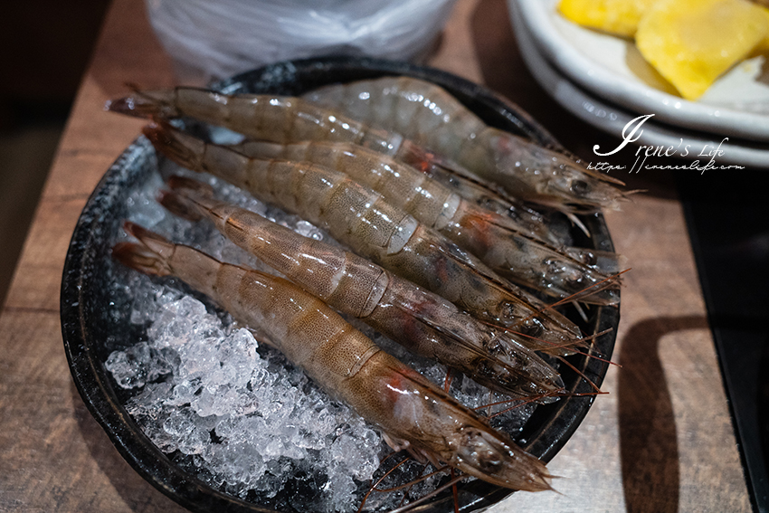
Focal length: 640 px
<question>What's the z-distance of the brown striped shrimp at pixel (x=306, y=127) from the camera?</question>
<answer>Looks like 216 mm.</answer>
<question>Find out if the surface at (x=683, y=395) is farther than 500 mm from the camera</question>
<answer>No</answer>
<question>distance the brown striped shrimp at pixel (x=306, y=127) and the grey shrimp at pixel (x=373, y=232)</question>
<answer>Close to 52 mm.</answer>
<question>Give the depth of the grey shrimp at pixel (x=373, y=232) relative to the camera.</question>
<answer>Looks like 187 mm.</answer>
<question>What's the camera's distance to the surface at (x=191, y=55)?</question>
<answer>258 mm.</answer>
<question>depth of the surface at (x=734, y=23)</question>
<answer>It's about 232 mm away.</answer>
